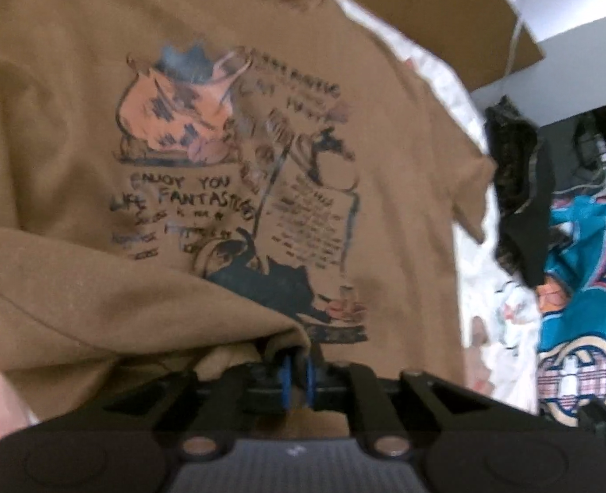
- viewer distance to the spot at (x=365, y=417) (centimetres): 7.1
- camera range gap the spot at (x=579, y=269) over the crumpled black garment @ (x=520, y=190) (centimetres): 9.7
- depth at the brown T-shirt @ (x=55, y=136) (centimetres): 14.3
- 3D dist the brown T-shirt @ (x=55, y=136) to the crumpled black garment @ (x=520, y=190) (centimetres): 58.1
